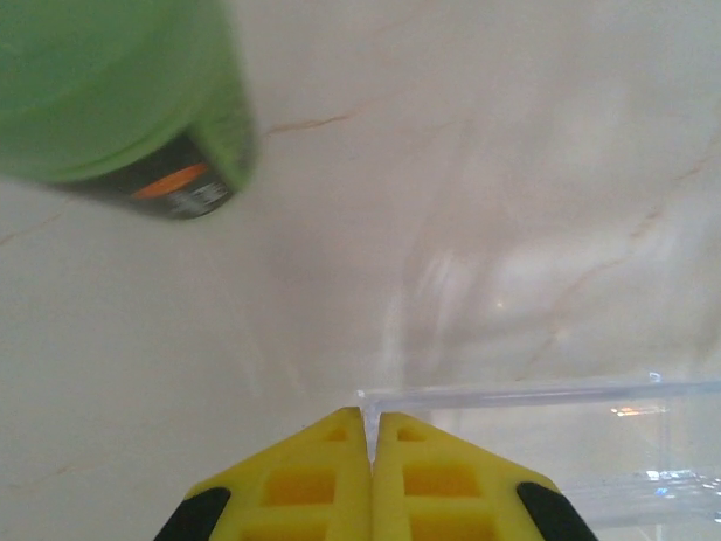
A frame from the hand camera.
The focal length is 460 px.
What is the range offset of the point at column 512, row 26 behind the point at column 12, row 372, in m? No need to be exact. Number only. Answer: 0.02
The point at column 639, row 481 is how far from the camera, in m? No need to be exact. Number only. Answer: 0.18
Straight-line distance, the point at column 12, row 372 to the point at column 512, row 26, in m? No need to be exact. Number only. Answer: 0.20
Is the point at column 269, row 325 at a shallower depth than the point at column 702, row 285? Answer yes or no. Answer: yes
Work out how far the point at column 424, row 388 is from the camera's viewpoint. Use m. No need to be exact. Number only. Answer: 0.16
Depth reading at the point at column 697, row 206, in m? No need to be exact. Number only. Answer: 0.18
